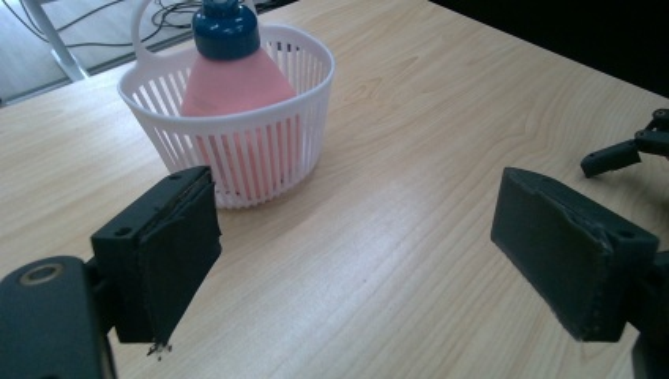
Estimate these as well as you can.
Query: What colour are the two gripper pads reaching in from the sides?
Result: The gripper pads are black.
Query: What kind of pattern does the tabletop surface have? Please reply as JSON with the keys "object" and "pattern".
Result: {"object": "tabletop", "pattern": "light wood grain"}
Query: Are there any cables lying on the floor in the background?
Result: Yes, dark cables are visible.
Query: Relative to the camera, is the pink bottle at pixel (237, 84) nearer than the point at (538, 51)?
Result: Yes
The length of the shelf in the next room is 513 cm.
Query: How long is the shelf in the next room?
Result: The shelf in the next room is 513 cm long.
